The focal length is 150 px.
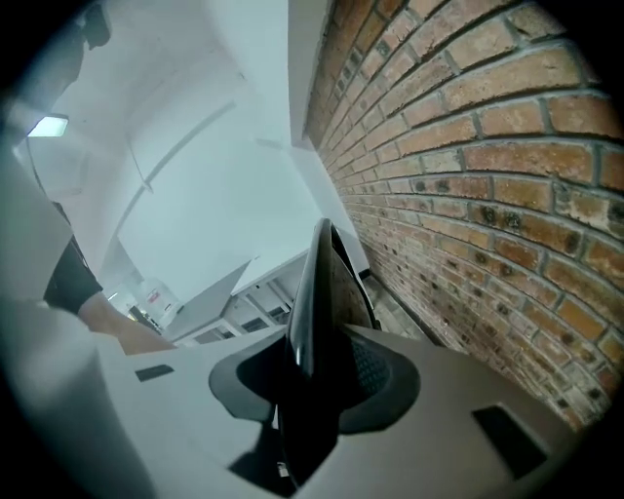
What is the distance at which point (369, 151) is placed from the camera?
1.519 feet

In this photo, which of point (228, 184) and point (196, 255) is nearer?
point (228, 184)

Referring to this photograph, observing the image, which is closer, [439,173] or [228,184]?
[439,173]

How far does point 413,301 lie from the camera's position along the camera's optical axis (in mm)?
745

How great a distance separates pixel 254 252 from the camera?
129.8 cm

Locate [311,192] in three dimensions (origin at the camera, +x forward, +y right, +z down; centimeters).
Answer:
(113.7, -2.8, -47.9)

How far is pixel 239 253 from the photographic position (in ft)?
4.218

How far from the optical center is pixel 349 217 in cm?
119.7

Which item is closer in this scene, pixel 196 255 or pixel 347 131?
pixel 347 131

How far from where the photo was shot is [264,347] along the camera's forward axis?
0.070m

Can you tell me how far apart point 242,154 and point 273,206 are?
20.47 inches

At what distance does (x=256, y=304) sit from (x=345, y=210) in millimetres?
996

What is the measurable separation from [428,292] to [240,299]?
3.500 feet

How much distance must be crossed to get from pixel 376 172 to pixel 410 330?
949 mm

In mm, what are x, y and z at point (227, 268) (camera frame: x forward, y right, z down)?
(1321, -861, 166)

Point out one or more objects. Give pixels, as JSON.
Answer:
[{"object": "black chair panel", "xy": [317, 284]}]

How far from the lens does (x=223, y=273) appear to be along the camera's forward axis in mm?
1333

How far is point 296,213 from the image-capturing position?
1.209 meters
